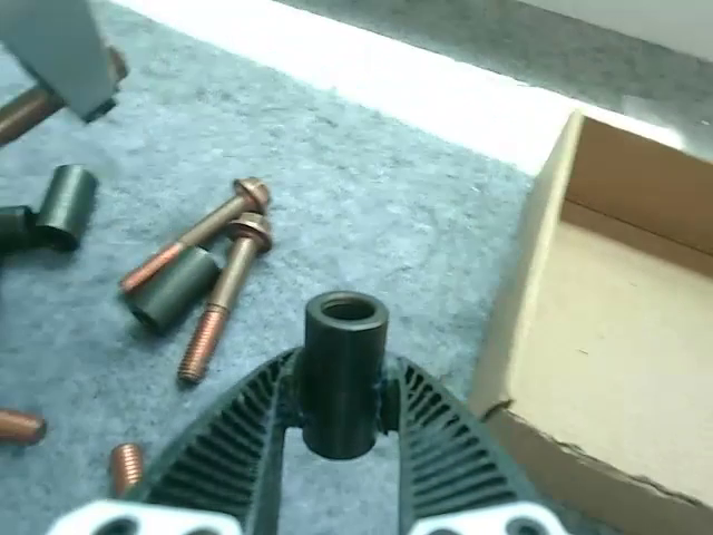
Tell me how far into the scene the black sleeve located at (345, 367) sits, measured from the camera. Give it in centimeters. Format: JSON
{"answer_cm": 10.7}

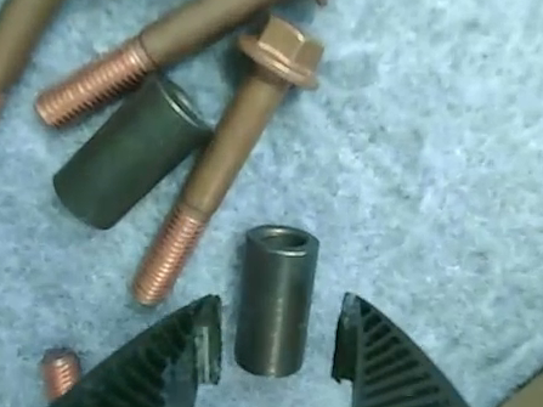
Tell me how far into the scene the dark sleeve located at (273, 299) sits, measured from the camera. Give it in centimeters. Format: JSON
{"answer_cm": 12.8}

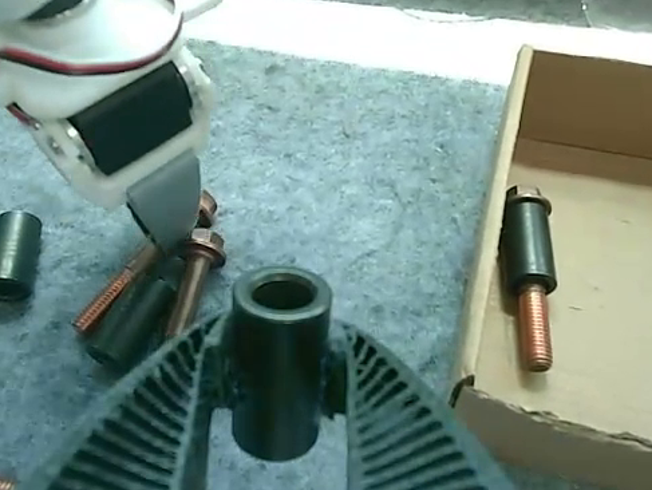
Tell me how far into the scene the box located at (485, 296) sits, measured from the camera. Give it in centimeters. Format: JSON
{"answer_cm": 17.7}

